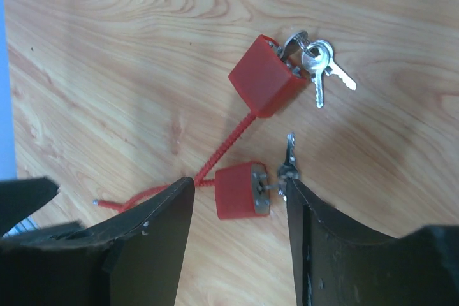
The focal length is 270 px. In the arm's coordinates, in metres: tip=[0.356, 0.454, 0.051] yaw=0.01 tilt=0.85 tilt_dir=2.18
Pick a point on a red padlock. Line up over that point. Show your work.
Red padlock: pixel (267, 80)
Where the gripper would land: (250, 177)
Gap right in the picture ~ 0.011 m
Gap up in the picture ~ 0.055 m
Picture right, in the arm's axes = (cos(yaw), sin(yaw)) = (cos(0.01), sin(0.01)) = (1.000, 0.010)
Picture up, in the arm's axes = (-sin(yaw), cos(yaw)) = (-0.010, 1.000)
Move = gap right * picture right + gap up * picture up = 0.011 * (1.000, 0.010) + 0.055 * (-0.010, 1.000) = (0.010, 0.055) m
New position = tip + move = (0.356, 0.454) + (0.010, 0.055) = (0.366, 0.509) m
Length of the move = sqrt(0.010**2 + 0.055**2) = 0.056 m
Lined up to begin with (within 0.02 m)? 0.056 >= 0.02, so no
